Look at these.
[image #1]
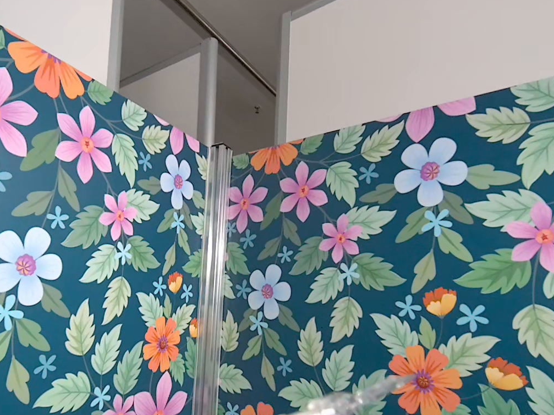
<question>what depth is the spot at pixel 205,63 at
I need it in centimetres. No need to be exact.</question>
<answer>approximately 85 centimeters</answer>
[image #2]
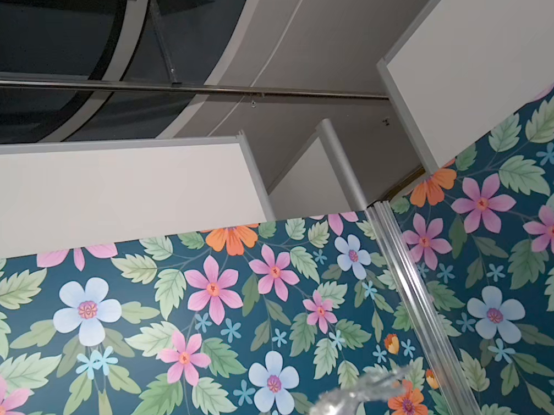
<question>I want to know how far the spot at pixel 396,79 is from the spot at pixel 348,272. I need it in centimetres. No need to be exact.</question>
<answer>approximately 40 centimeters</answer>
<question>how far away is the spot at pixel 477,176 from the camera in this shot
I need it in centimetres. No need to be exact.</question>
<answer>approximately 67 centimeters</answer>
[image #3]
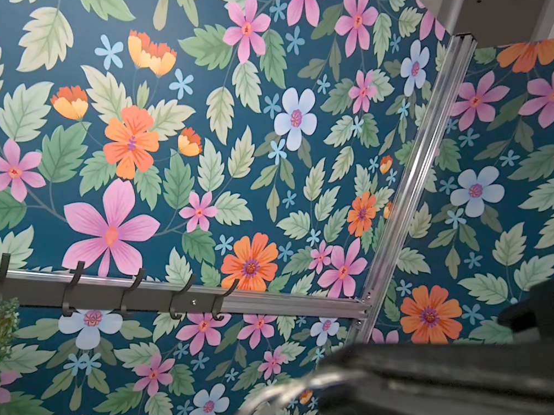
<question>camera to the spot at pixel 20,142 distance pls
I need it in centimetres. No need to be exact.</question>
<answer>approximately 39 centimeters</answer>
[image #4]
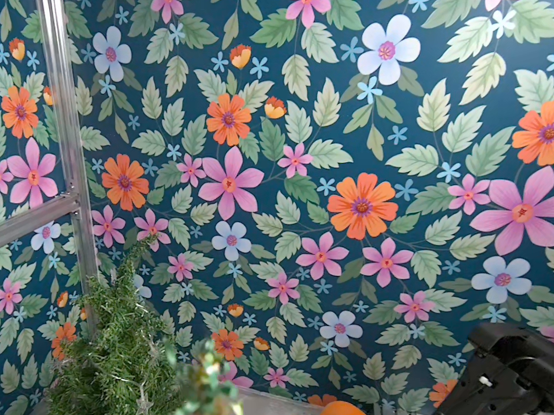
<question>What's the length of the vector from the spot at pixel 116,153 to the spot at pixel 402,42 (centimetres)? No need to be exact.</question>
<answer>approximately 58 centimeters</answer>
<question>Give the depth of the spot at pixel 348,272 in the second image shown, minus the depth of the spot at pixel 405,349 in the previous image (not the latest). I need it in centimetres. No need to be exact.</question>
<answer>64 centimeters</answer>
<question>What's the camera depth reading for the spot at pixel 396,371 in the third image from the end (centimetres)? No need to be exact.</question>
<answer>approximately 67 centimeters</answer>
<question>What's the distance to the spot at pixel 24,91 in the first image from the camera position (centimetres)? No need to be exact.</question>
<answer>approximately 42 centimeters</answer>
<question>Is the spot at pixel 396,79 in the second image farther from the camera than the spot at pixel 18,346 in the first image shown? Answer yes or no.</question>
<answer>yes</answer>
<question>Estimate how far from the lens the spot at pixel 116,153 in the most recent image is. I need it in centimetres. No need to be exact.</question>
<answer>approximately 79 centimeters</answer>
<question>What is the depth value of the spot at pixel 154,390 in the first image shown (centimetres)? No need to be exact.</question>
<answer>approximately 56 centimeters</answer>
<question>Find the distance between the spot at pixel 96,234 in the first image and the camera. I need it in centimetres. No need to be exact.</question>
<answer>approximately 49 centimeters</answer>
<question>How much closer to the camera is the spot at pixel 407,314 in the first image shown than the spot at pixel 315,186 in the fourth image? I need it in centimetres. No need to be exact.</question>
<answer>20 centimeters</answer>
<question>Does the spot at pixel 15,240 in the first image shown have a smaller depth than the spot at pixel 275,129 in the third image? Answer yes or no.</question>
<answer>yes</answer>
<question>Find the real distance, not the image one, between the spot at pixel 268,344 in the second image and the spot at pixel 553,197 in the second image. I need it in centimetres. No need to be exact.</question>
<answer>approximately 45 centimeters</answer>
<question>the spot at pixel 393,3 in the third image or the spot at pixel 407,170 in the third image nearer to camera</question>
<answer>the spot at pixel 393,3 in the third image</answer>
